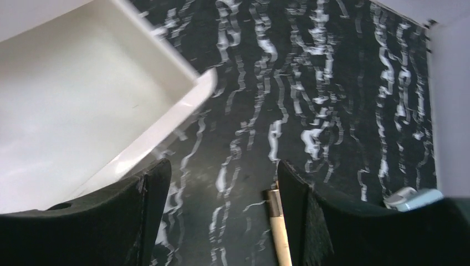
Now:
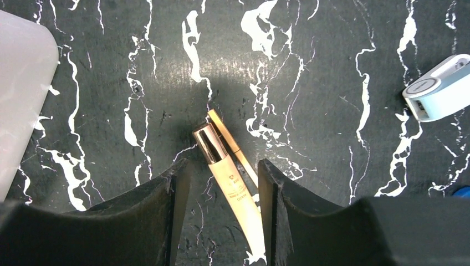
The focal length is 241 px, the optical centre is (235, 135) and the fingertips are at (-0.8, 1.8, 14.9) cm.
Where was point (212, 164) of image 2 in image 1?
[273, 217]
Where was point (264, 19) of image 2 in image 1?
[313, 137]
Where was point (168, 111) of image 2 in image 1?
[251, 173]
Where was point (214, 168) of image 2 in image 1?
[273, 220]
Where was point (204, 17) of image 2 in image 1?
[283, 125]
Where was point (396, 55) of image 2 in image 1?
[378, 178]
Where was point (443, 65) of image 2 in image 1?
[402, 190]
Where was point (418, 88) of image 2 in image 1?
[392, 200]
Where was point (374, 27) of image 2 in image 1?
[368, 159]
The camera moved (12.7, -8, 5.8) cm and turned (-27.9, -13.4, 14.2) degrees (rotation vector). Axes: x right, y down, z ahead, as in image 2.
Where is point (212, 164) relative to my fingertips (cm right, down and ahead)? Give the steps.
Same point in image 1: (273, 217)
Lens distortion: small
Without the rotation = (273, 217) rotated by (27.9, 13.4, -14.2) degrees = (338, 79)
Disparity in x = 338 - 212 = 126 px
Pixels from centre = 338 - 235 = 103 px
Depth = (focal length × move right - pixels from centre × move ahead) / disparity = (241 × 12.7 - 103 × 5.8) / 126 = (3060.7 - 597.4) / 126 = 2463.3 / 126 = 19.6 cm
Right of the camera = (x - centre x) × depth / focal length = (212 - 235) × 19.6 / 241 = -1.9 cm
Down from the camera = (y - centre y) × depth / focal length = (164 - 135) × 19.6 / 241 = 2.4 cm
From the fingertips = (right, down, depth) - fingertips = (-1.9, 2.4, 19.6) - (-0.8, 1.8, 14.9) = (-1.1, 0.6, 4.7) cm
Between the fingers? no
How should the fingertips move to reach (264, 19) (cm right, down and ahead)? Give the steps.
Same point in image 1: (313, 137)
Lens distortion: small
Without the rotation = (313, 137) rotated by (27.9, 13.4, -14.2) degrees = (382, -33)
Disparity in x = 382 - 264 = 118 px
Pixels from centre = 382 - 235 = 147 px
Depth = (focal length × move right - pixels from centre × move ahead) / disparity = (241 × 12.7 - 147 × 5.8) / 118 = (3060.7 - 852.6) / 118 = 2208.1 / 118 = 18.7 cm
Right of the camera = (x - centre x) × depth / focal length = (264 - 235) × 18.7 / 241 = 2.3 cm
Down from the camera = (y - centre y) × depth / focal length = (19 - 135) × 18.7 / 241 = -9.0 cm
From the fingertips = (right, down, depth) - fingertips = (2.3, -9.0, 18.7) - (-0.8, 1.8, 14.9) = (3.1, -10.8, 3.8) cm
Between the fingers? no
